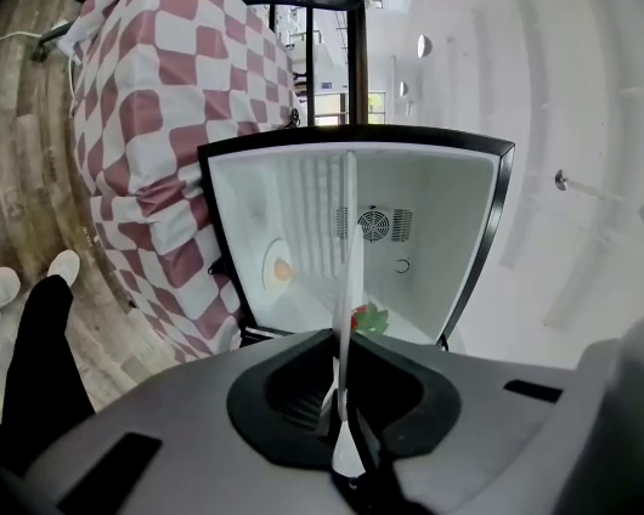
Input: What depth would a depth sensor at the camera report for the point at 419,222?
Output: ~41.3 cm.
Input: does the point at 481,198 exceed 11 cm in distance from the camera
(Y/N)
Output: Y.
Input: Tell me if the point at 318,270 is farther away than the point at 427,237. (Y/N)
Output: Y.
